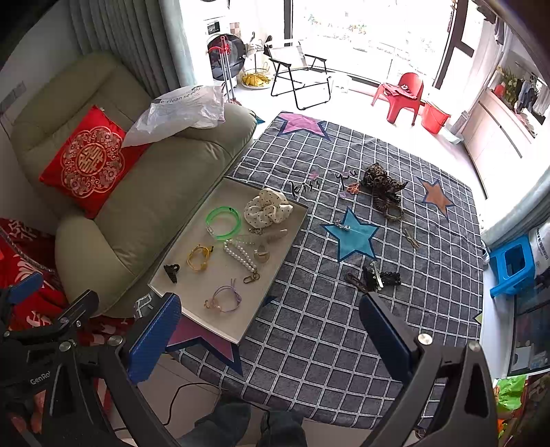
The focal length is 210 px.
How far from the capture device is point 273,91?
1801mm

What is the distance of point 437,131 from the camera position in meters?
1.530

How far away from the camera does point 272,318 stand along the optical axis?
0.356 metres

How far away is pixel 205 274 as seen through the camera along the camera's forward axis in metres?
0.395

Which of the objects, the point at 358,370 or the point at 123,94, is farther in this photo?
the point at 123,94

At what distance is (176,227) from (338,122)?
1.563 meters

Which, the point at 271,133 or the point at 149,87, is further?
the point at 149,87

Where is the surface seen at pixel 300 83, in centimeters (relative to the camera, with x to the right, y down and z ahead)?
(26.3, -129.4, 145.2)

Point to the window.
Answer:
[372, 37]

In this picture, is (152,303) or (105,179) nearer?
(152,303)

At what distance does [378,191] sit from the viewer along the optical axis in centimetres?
47.0

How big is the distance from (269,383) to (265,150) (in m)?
0.551

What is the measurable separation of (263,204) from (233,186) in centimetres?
9.0

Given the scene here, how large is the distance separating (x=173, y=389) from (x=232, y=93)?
1.898 m

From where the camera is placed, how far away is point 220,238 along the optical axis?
42.0cm

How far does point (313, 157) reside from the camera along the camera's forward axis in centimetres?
53.8

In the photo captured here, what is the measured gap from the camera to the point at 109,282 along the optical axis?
1.593 feet

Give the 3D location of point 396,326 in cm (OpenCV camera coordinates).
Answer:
(5.6, 4.0, 7.5)
